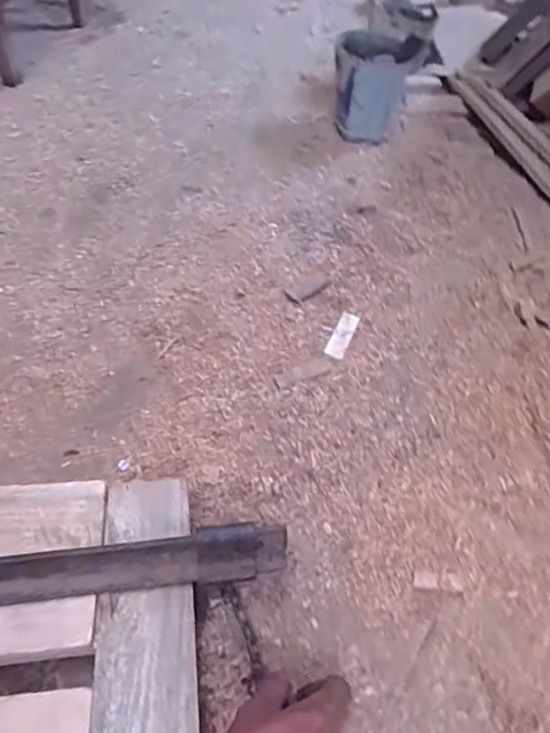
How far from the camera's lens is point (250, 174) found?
1.033 meters

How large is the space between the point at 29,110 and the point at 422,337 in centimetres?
99.4

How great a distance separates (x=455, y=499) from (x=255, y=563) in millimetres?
232

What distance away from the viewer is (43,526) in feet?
1.631

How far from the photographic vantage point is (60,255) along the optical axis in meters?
0.883

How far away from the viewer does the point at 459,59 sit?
4.943 feet

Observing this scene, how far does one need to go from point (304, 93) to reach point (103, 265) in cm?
78.3

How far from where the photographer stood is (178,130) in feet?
3.813

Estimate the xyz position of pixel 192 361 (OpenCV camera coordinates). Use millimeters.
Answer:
(-111, -7, 738)

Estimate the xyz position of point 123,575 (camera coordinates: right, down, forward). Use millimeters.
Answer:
(-129, 178, 468)

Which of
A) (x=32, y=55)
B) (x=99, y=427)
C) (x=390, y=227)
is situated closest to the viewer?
(x=99, y=427)

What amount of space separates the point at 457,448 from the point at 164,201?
65.1 centimetres

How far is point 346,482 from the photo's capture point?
2.023 ft

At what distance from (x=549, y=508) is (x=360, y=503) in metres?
0.190

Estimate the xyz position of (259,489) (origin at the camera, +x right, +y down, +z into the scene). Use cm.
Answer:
(-1.7, 13.7, 60.9)

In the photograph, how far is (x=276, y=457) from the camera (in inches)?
25.19

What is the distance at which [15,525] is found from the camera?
495 millimetres

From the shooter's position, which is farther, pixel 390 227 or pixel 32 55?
pixel 32 55

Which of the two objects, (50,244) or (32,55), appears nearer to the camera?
(50,244)

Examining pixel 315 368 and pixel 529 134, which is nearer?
pixel 315 368

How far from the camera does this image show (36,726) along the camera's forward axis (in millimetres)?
403

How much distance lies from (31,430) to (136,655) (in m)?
0.347

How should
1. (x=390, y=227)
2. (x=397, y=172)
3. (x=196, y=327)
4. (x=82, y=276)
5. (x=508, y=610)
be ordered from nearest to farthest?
(x=508, y=610), (x=196, y=327), (x=82, y=276), (x=390, y=227), (x=397, y=172)
